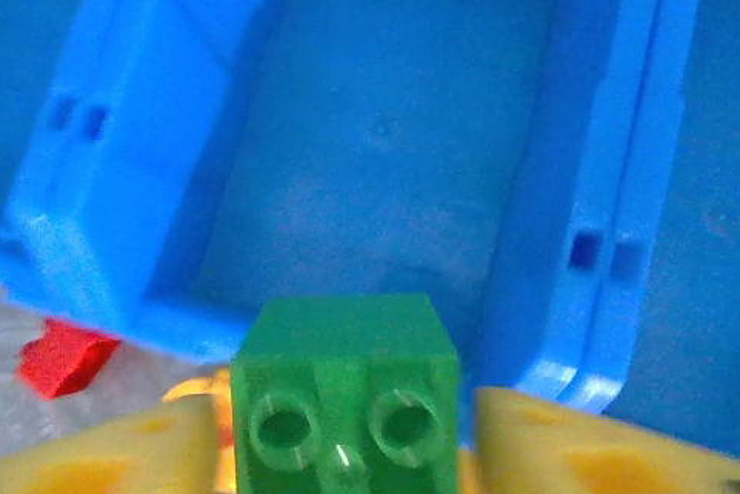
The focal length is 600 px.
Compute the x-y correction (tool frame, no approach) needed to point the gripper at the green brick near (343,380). Left: 1 mm / up: 17 mm.
